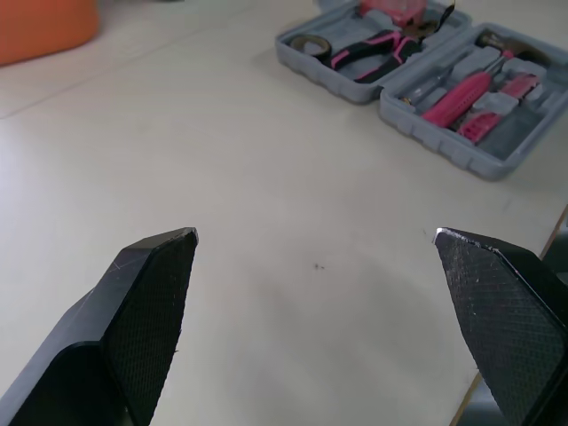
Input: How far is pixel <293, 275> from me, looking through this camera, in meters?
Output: about 0.212 m
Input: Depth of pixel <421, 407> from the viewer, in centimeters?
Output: about 17.1 cm
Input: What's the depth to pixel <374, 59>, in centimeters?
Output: about 34.0 cm
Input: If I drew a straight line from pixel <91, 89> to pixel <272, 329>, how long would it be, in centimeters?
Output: about 29.0 cm
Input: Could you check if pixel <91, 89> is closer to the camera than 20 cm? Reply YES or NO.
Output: NO
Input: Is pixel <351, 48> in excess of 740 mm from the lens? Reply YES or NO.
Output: NO
